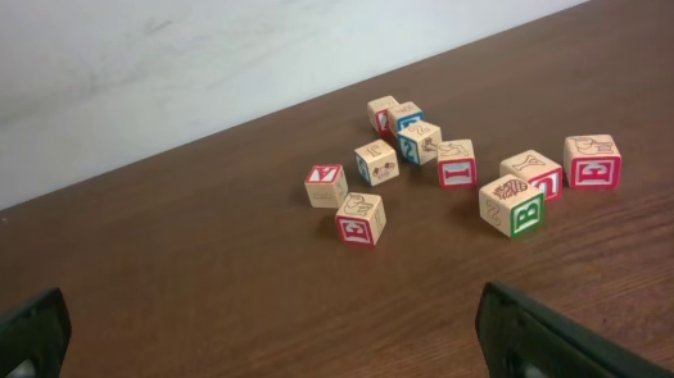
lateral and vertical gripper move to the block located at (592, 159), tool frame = 0.24 meters right, 0.06 meters down
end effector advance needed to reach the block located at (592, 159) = 0.21 meters
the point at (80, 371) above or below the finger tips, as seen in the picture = below
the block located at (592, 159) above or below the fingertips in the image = above
